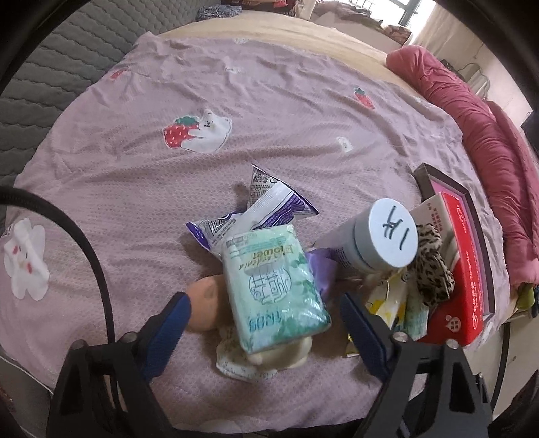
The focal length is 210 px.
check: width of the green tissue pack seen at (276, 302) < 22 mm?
no
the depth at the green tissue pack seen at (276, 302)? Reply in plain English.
The green tissue pack seen at (276, 302) appears at a camera distance of 10.8 cm.
